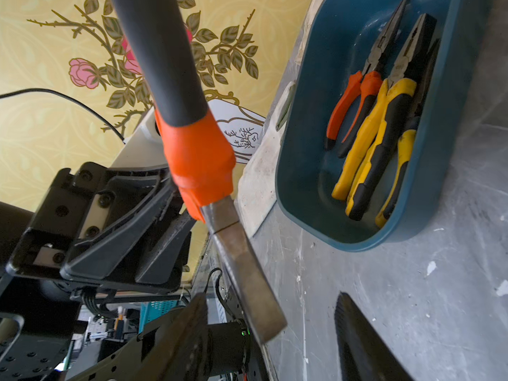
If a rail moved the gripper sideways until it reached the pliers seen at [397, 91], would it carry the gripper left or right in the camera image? Right
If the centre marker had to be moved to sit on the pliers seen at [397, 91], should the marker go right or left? Right
